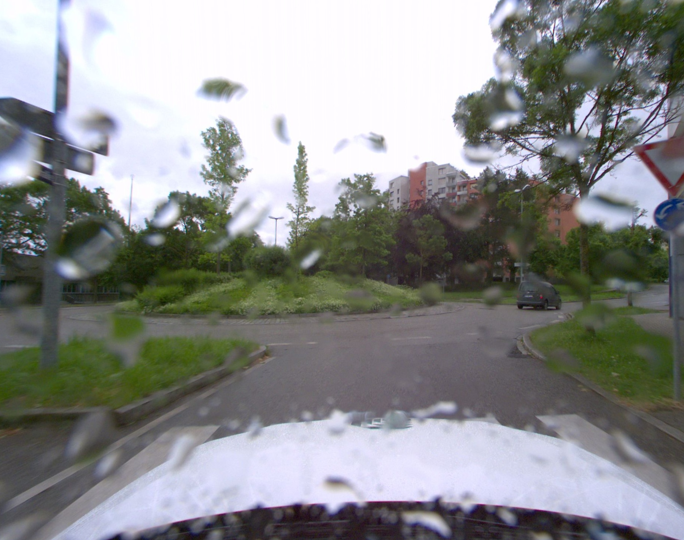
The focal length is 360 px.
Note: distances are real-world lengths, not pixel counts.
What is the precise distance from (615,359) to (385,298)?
1322 centimetres

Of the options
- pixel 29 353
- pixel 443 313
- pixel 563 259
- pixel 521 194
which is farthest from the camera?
pixel 563 259

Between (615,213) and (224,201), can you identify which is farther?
(224,201)

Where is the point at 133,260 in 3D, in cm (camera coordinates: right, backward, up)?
(-2381, -4476, 96)

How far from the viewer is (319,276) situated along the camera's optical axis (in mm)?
22639

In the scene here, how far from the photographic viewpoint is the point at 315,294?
1861cm

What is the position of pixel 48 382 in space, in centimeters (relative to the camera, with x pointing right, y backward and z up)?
(-359, -486, -139)

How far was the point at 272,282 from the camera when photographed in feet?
67.5

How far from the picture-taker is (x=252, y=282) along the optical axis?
2173 cm

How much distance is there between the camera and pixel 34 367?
5.58 metres

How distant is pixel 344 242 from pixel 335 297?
11143 mm

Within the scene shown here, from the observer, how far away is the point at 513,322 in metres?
13.5

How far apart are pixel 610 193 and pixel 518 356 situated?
376 cm

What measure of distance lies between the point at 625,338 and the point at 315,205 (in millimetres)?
16407

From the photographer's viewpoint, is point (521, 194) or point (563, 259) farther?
point (563, 259)

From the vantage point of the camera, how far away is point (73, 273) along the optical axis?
37.5 m

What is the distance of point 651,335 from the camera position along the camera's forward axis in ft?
31.0

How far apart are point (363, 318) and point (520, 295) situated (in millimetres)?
12547

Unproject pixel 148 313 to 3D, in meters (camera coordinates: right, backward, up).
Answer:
(-8.70, -17.54, -1.99)

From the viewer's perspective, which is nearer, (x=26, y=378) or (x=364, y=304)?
(x=26, y=378)

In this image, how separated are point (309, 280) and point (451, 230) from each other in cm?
3272

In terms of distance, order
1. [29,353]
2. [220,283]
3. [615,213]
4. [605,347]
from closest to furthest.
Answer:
1. [615,213]
2. [29,353]
3. [605,347]
4. [220,283]

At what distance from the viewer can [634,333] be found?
8648mm
